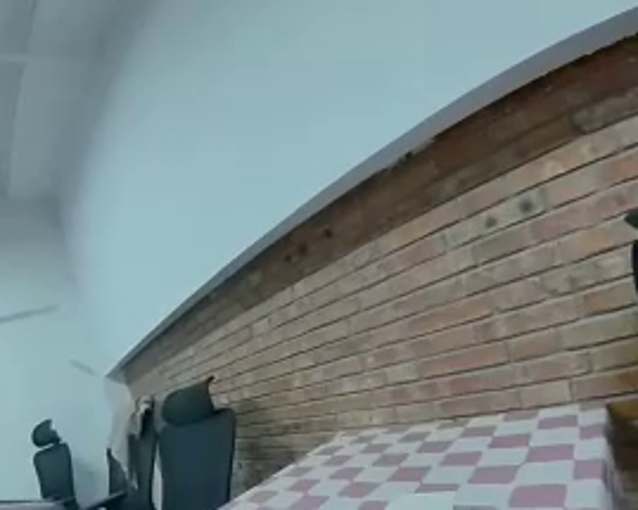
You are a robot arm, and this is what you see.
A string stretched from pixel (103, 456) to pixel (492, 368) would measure 296 centimeters.
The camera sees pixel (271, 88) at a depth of 104 centimeters.
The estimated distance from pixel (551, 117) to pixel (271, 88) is 72 centimeters.
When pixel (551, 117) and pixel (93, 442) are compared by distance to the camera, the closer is pixel (551, 117).
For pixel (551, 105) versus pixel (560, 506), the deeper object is pixel (551, 105).
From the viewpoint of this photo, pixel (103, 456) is 231 centimeters away.
